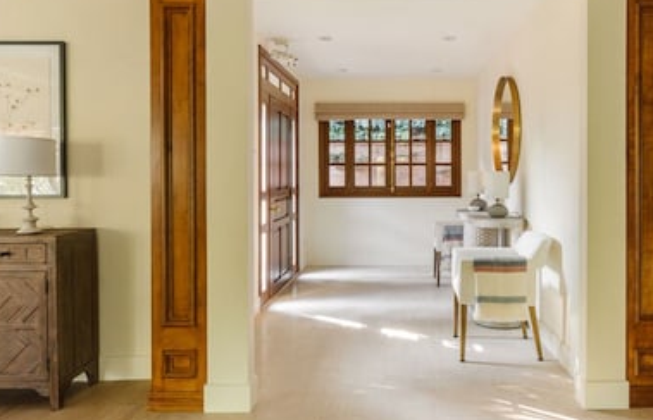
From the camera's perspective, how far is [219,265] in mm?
2982

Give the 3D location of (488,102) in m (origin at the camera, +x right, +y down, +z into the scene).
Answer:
(1.86, -1.23, 5.93)

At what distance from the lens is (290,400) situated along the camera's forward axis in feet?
10.3

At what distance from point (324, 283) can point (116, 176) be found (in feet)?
10.4

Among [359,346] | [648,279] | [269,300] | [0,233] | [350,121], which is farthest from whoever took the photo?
[350,121]

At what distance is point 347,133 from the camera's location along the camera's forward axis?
7.22 m

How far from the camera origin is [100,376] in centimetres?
361

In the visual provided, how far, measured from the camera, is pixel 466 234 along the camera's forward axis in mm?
4717

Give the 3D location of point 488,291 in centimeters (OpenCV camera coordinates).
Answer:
(106, 53, 345)

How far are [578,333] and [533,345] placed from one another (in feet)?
3.03

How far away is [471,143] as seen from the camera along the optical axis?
692 centimetres

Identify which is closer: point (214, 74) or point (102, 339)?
point (214, 74)

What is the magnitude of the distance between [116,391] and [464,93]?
5.26 metres

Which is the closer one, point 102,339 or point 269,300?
point 102,339

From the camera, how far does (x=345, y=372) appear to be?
3.48 metres

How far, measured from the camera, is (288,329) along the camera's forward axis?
448 centimetres

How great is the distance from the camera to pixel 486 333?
4180mm

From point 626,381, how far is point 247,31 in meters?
2.72

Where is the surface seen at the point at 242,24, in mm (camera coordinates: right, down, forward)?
(-430, -974, 2867)

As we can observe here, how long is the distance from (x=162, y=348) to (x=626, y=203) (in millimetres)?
2545

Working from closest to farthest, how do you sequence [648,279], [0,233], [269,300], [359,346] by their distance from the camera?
[648,279]
[0,233]
[359,346]
[269,300]

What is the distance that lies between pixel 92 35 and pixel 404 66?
359 centimetres

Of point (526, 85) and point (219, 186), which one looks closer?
point (219, 186)
